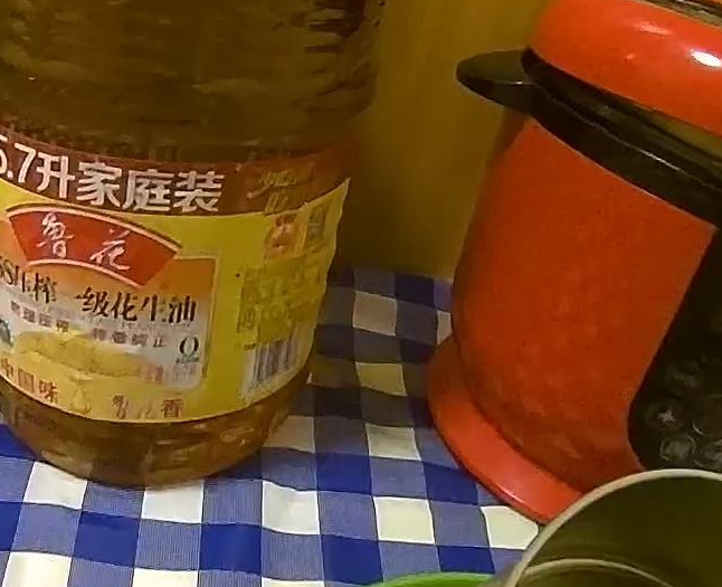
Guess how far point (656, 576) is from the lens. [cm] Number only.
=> 19.1
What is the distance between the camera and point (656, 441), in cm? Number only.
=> 35.3
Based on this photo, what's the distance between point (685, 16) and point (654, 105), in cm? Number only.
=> 4.5
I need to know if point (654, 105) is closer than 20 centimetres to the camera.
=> nope
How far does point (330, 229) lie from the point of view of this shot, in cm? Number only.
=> 36.4
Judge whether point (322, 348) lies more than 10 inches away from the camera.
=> yep
